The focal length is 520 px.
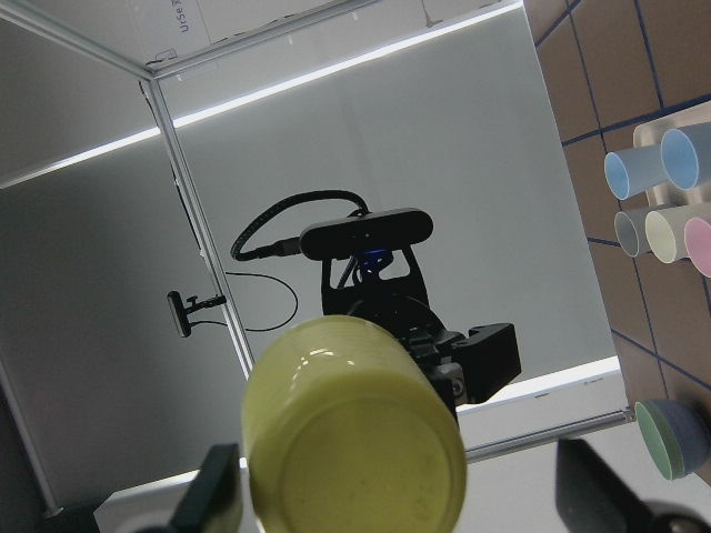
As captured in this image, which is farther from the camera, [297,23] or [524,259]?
[524,259]

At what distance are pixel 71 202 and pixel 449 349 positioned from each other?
2768 mm

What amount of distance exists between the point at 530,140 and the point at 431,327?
227.5 cm

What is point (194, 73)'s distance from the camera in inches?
52.39

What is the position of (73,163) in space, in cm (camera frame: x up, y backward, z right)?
(50.8, -254.3, -140.1)

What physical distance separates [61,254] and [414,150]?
1.85 m

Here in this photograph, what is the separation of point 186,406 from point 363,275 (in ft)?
8.61

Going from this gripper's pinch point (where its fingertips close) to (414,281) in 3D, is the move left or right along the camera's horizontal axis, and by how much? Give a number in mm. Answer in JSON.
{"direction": "right", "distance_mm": 27}

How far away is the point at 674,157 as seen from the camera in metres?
0.65

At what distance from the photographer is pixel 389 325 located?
313 millimetres

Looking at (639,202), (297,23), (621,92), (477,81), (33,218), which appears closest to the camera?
(621,92)

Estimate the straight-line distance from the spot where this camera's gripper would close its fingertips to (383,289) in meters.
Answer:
0.19

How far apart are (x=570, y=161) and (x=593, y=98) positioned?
246 mm

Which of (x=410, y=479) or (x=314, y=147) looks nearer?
(x=410, y=479)

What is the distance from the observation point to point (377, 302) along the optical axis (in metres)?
0.32

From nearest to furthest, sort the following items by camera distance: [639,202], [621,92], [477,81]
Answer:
[621,92] < [639,202] < [477,81]

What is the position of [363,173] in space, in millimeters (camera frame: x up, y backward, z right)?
(443, -2461, 28)

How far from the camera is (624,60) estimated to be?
84.2cm

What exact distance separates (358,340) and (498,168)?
2.38m

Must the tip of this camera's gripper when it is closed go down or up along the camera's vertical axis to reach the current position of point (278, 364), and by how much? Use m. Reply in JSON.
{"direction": "up", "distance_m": 0.025}

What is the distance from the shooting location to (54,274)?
2652mm

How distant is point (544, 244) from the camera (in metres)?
2.44

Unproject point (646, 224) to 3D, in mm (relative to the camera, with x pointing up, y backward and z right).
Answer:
(61, -758, 423)

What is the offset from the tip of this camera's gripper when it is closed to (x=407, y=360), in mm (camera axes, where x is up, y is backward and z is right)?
(28, -2, 4)

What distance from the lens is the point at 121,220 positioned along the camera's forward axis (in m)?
2.57

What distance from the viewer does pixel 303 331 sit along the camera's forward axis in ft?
0.63

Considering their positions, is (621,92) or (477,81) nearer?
(621,92)
